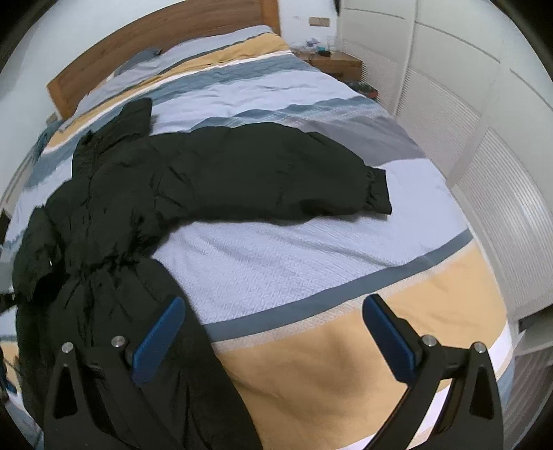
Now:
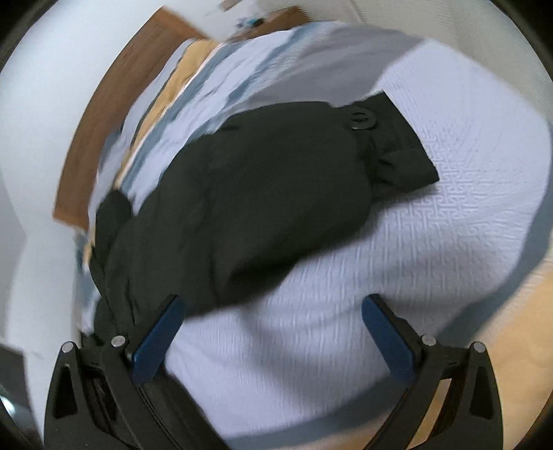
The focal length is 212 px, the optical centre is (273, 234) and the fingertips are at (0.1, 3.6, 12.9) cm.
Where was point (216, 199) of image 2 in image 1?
[298, 166]
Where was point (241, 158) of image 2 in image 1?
[319, 157]
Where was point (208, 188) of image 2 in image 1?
[296, 158]
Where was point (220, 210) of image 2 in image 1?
[297, 172]
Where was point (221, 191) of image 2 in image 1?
[302, 164]
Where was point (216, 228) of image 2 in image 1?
[293, 179]
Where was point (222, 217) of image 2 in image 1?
[298, 176]
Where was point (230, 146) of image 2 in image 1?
[317, 149]
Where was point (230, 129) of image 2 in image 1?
[318, 140]
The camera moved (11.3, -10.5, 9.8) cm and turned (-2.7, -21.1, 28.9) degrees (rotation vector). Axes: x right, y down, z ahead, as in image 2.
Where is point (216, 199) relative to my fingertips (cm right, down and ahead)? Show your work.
In image 1: (298, 166)
Lens distortion: small
Without the rotation = (298, 166) rotated by (2.7, 21.1, -28.9) degrees = (337, 124)
Parallax in x = 337 − 216 = 121 px
Pixels from centre = 337 − 273 = 64 px
Depth = (focal length × move right − pixels from centre × move ahead) ÷ parallax = (212 × 11.3 − 64 × 9.8) ÷ 121 = (2395.6 − 627.2) ÷ 121 = 1768.4 ÷ 121 = 14.6 cm
Right of the camera ≈ -4.1 cm
Down from the camera ≈ -2.5 cm
Offset = (right, down, depth) − fingertips = (-4.1, -2.5, 14.6) − (0.1, 3.6, 12.9) = (-4.2, -6.1, 1.7) cm
Would the fingertips close on that exact spot? no
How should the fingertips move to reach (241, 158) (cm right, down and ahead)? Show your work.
In image 1: (319, 157)
Lens distortion: small
Without the rotation = (319, 157) rotated by (2.7, 21.1, -28.9) degrees = (354, 100)
Parallax in x = 354 − 241 = 113 px
Pixels from centre = 354 − 273 = 81 px
Depth = (focal length × move right − pixels from centre × move ahead) ÷ parallax = (212 × 11.3 − 81 × 9.8) ÷ 113 = (2395.6 − 793.8) ÷ 113 = 1601.8 ÷ 113 = 14.2 cm
Right of the camera ≈ -2.3 cm
Down from the camera ≈ -5.4 cm
Offset = (right, down, depth) − fingertips = (-2.3, -5.4, 14.2) − (0.1, 3.6, 12.9) = (-2.4, -9.0, 1.3) cm
Would the fingertips close on that exact spot? no
